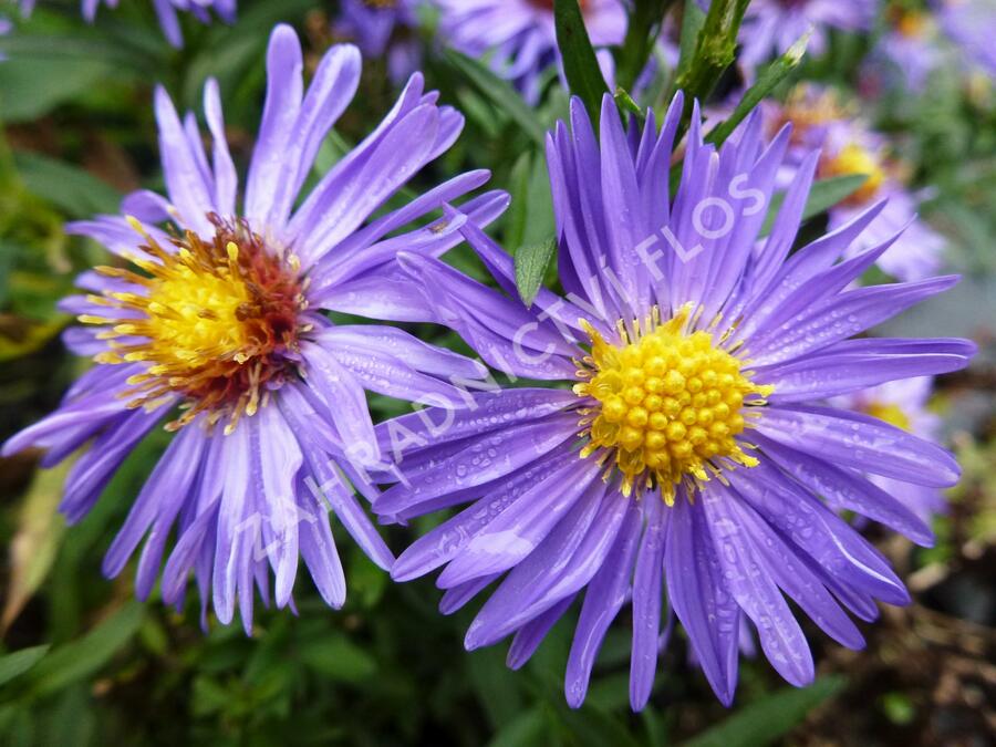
Find the distance between the purple aster flower at <671, 415> and the green leaf at <761, 89>. [inches] Return JSON.
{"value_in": 0.8}
Depth reading at the aster petal at <843, 317> in inches? Return JSON.
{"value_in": 2.9}
Is the purple aster flower at <671, 415> less than 1.7 inches away from where the picture was taken? Return JSON.
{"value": false}
Please compute the straight-line distance between the aster petal at <843, 317> and pixel <655, 185>. [inches] Return JSON.
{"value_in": 0.6}
How far from the camera would you say the green leaf at <761, 89> is in inches? Return JSON.
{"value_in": 2.7}
What is the direct line distance between pixel <863, 441> and pixel <184, 293> in inches? Return JSON.
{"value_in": 1.8}
